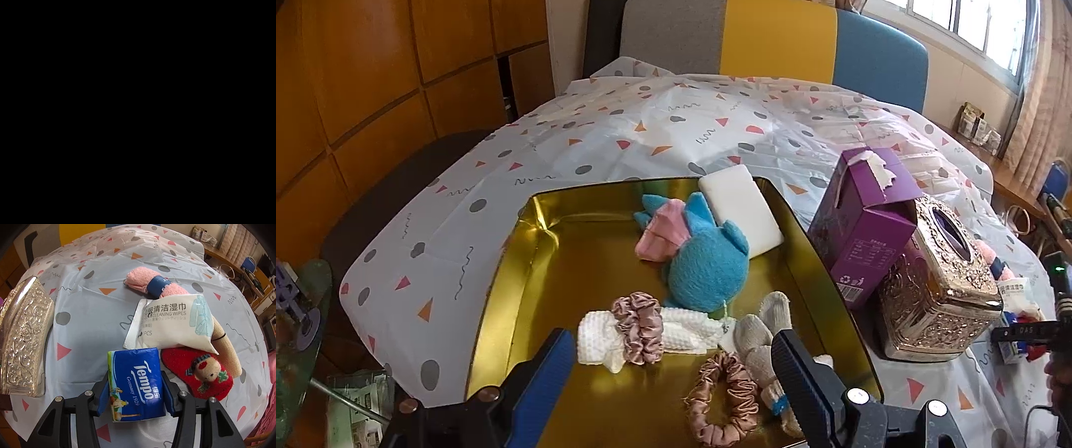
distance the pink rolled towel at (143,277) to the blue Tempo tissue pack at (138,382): 152 mm
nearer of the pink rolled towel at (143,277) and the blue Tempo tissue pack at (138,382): the blue Tempo tissue pack
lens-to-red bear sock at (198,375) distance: 104 mm
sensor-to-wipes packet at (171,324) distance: 105 mm
